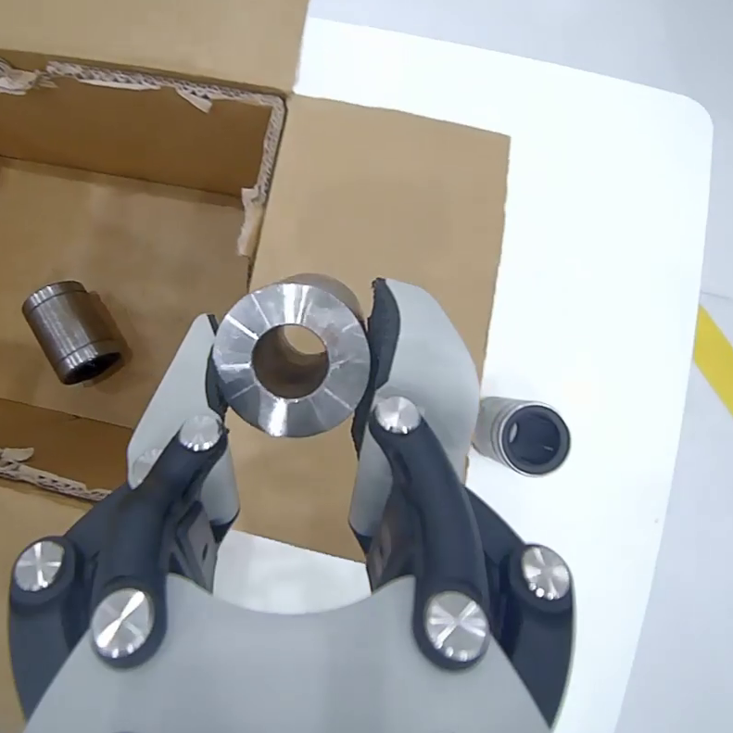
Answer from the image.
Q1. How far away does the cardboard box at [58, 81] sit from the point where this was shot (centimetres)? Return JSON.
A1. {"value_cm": 25.9}

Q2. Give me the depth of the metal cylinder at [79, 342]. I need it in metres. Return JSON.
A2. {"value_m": 0.336}

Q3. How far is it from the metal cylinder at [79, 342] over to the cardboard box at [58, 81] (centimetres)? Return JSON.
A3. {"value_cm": 18.0}

